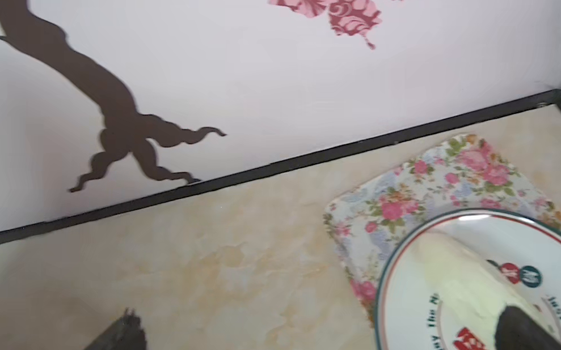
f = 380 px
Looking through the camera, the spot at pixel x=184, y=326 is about 17.6in away.
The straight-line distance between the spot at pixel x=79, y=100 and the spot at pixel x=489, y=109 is 21.7in.
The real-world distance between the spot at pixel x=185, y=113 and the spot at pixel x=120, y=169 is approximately 5.6in.
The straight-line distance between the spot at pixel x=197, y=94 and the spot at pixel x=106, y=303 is 10.1in.
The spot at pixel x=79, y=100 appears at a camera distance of 20.2in.
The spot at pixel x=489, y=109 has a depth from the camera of 19.8in.
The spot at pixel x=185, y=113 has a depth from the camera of 20.8in.
